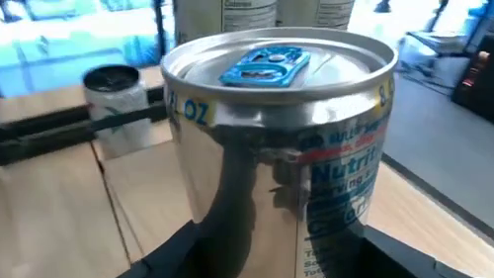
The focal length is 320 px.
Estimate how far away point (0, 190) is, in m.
0.393
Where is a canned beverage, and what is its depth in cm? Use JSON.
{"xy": [281, 92], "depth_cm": 5.6}
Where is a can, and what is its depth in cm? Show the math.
Location: (205, 18)
Edges: (175, 22), (275, 22)
Size in pixels = 275 - 175 = 100 px
Real size ~ 5.2 cm
Distance = focal length * real size / size in pixels = 320 * 5.2 / 100 = 16.6 cm
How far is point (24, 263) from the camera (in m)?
0.328
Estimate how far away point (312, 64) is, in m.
0.073
